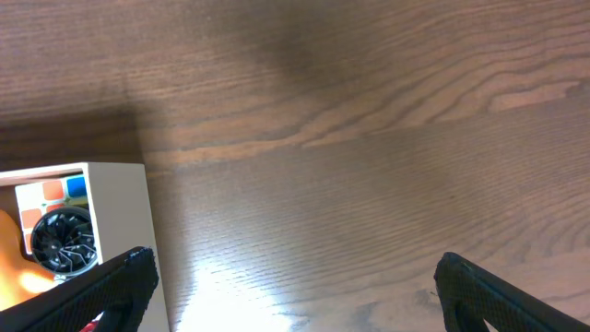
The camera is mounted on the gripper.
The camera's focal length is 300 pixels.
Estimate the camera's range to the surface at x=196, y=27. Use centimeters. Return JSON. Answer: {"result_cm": 31.2}
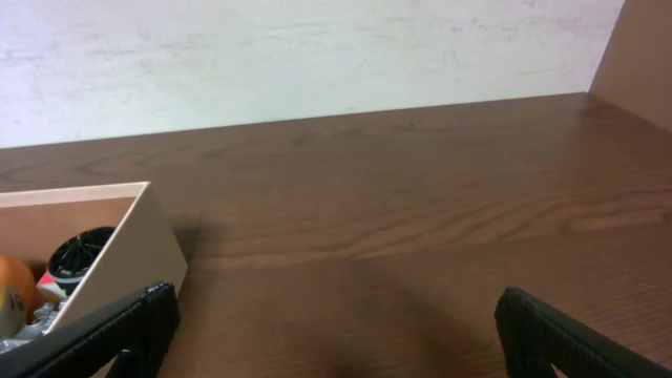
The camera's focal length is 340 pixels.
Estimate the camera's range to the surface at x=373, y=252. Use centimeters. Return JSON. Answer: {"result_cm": 33.6}
